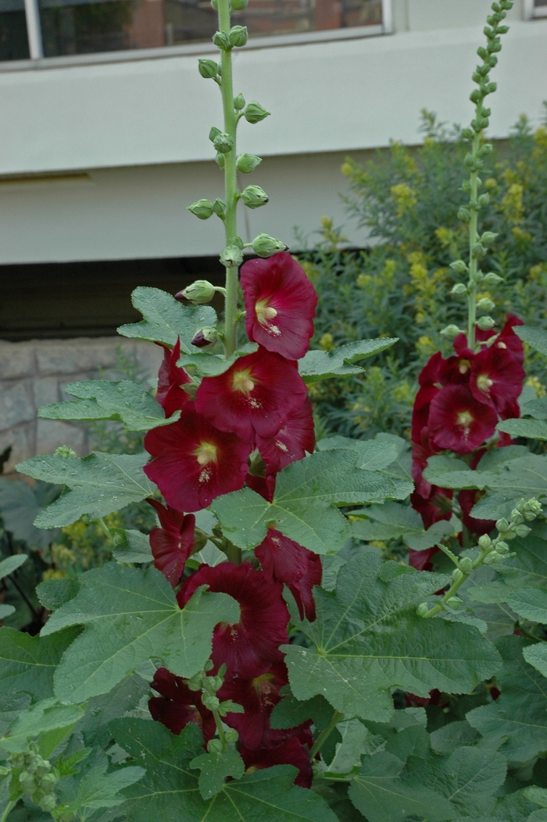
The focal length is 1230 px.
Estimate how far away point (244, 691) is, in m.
1.150
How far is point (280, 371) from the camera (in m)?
1.094
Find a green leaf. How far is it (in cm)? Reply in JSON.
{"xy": [384, 642], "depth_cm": 110.6}
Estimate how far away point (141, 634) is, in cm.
103.1
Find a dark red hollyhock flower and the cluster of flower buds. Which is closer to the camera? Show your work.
Dark red hollyhock flower: pixel (254, 617), depth ≈ 111.2 cm
Cluster of flower buds: pixel (35, 777), depth ≈ 95.0 cm
Depths: 95.0 < 111.2
Closer to the camera: cluster of flower buds
